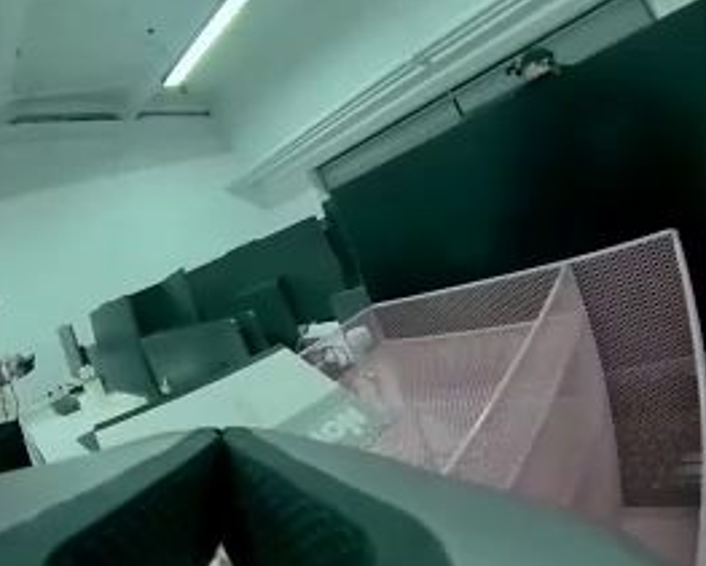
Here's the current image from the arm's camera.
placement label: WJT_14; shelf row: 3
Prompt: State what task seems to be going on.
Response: Unclear, perhaps handling something near a mesh organizer

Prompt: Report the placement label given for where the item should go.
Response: The placement label is WJT_14.

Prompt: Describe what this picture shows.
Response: A tilted, green-tinted view past dark gripper fingers shows a pink mesh organizer on a desk, with dark panels, cluttered surfaces and a pale wall and ceiling behind.

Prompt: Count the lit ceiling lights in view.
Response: One

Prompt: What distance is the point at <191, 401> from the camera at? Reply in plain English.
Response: Looks like 0.33 m.

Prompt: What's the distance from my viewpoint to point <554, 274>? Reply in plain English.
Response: Close to 0.36 m.

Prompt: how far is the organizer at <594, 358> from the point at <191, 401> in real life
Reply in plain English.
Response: 0.35 m

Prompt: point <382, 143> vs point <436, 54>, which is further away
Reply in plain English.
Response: I think point <382, 143>.

